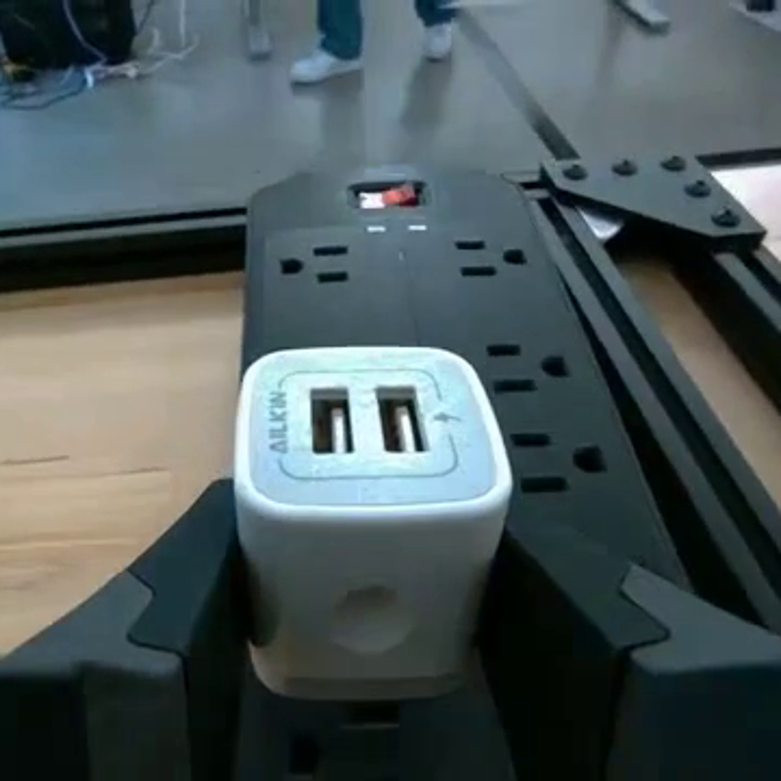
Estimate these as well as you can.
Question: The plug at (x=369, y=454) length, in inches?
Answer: about 2 inches

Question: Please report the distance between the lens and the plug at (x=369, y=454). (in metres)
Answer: about 0.08 metres

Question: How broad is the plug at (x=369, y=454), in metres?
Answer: about 0.03 metres

